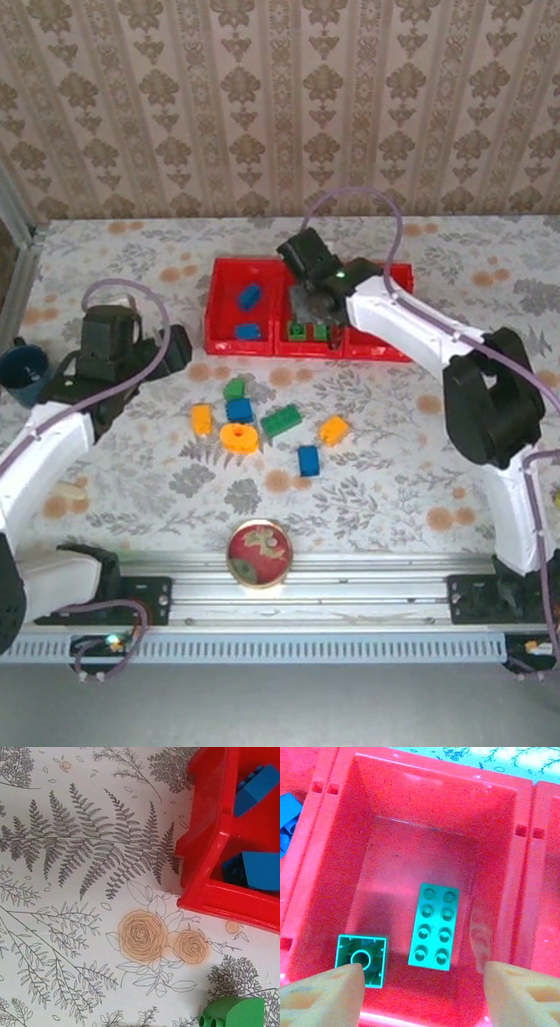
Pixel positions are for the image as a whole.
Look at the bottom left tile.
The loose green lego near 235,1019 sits 16.0 cm from the gripper's fingertips.
